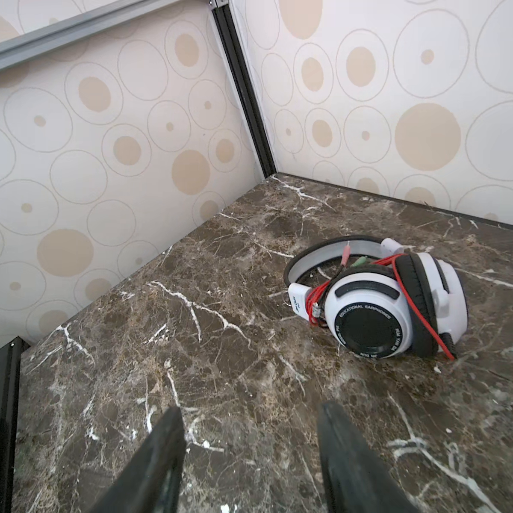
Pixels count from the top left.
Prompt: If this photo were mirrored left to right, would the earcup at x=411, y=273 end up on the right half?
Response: no

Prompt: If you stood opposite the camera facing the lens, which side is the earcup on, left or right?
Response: left

